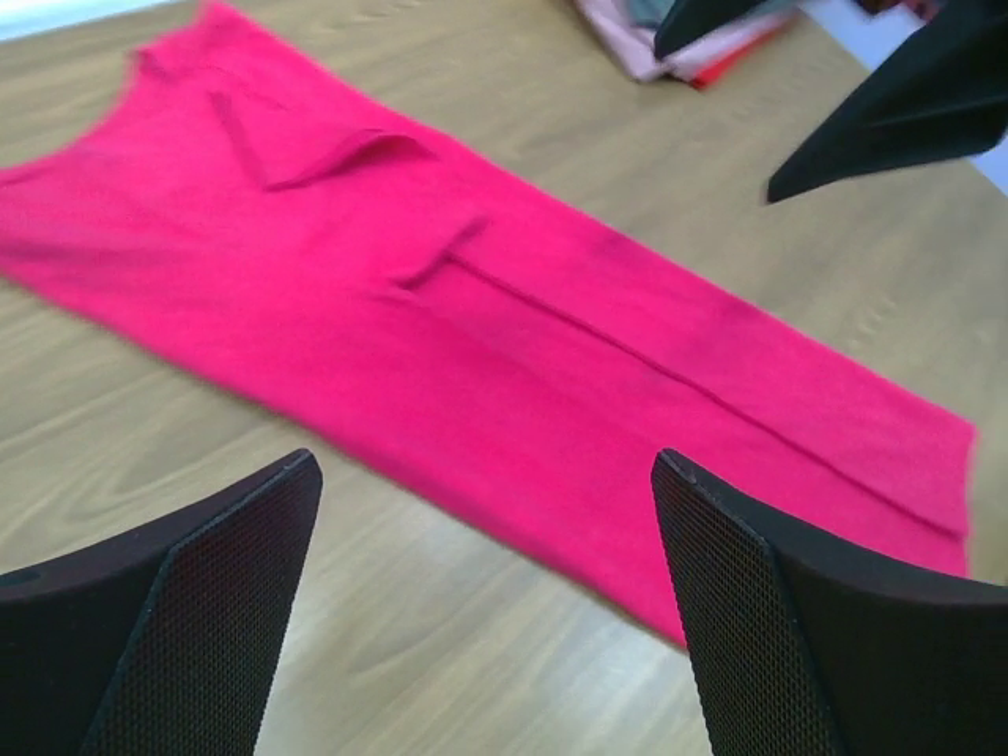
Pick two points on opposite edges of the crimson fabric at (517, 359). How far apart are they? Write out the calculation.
True span ~ 54.4 cm
Edges: (95, 129), (835, 533)
Span in pixels = sqrt((835 - 95)**2 + (533 - 129)**2) = 843 px
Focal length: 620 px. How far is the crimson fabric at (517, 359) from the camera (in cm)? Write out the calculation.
Distance = focal length * true span / span in pixels = 620 * 54.4 / 843 = 40.0 cm
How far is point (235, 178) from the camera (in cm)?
39.4
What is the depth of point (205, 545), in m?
0.096
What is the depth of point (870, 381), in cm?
46.3
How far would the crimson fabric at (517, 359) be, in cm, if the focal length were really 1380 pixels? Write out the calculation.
Distance = focal length * true span / span in pixels = 1380 * 54.4 / 843 = 89.1 cm
